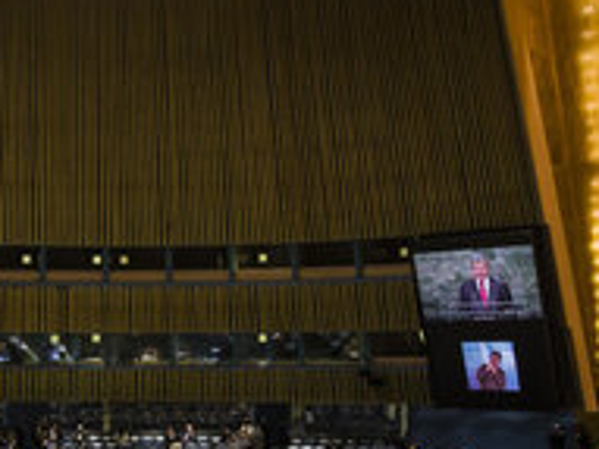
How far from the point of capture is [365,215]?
80.3ft

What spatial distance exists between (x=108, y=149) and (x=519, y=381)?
12315 mm

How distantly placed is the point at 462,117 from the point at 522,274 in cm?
542

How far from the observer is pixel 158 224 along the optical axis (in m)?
25.2

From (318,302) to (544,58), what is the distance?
7.79m

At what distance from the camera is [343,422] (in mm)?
24993

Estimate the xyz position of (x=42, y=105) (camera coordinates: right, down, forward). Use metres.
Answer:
(-7.05, -3.26, 25.45)

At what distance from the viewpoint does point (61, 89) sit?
2568 centimetres

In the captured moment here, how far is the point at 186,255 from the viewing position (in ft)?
86.5

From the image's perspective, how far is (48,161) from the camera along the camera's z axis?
25198 mm

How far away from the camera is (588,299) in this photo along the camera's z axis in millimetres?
22070

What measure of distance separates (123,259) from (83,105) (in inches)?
172

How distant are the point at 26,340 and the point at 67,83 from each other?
7.15 meters

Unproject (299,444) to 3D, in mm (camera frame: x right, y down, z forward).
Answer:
(-45, 5731, 24575)

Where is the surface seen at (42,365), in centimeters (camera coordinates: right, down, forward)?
(-691, 378, 2451)

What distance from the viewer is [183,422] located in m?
25.9

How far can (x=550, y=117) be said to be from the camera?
2316 centimetres

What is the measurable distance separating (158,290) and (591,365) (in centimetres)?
1079
